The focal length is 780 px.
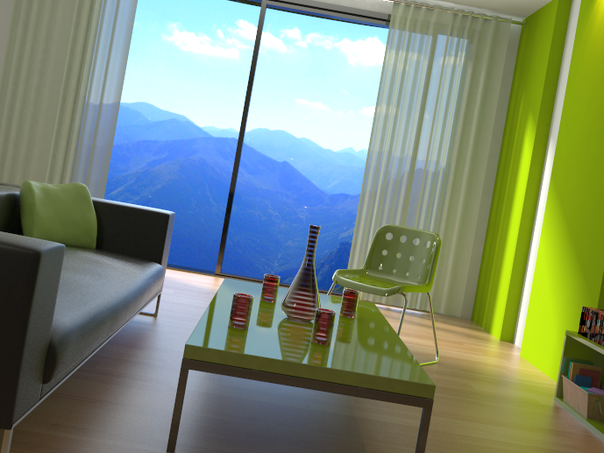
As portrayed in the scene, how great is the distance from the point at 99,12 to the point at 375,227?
9.64ft

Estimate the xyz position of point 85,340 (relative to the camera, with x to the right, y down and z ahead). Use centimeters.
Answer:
(-72, 38, 260)

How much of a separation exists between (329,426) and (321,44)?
10.4 m

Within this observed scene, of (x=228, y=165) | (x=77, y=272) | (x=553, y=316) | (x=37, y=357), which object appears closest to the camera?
(x=37, y=357)

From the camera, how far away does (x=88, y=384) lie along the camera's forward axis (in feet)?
10.0

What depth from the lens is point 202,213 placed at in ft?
42.0

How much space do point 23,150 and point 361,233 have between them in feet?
9.56

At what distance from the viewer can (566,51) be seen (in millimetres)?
5700

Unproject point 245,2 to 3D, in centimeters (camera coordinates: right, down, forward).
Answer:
(-92, -369, 1263)

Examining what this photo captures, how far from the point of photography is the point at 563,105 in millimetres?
5298

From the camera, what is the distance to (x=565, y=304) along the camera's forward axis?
4.72 metres

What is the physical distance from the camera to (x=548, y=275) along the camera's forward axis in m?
5.08

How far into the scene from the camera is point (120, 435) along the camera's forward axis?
2.57 meters

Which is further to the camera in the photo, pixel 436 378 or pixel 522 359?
pixel 522 359

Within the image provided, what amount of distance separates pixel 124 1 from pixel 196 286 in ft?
8.09

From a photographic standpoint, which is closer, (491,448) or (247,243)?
(491,448)

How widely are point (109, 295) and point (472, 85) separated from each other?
14.3 feet

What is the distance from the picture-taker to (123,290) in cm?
326

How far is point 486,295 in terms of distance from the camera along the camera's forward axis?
6.44 meters

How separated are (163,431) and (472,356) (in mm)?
2853

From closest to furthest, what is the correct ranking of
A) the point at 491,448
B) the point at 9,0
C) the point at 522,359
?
the point at 491,448, the point at 522,359, the point at 9,0

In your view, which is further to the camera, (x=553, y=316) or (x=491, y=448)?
(x=553, y=316)

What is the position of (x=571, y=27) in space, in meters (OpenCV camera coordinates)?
(2.00, -1.48, 5.68)
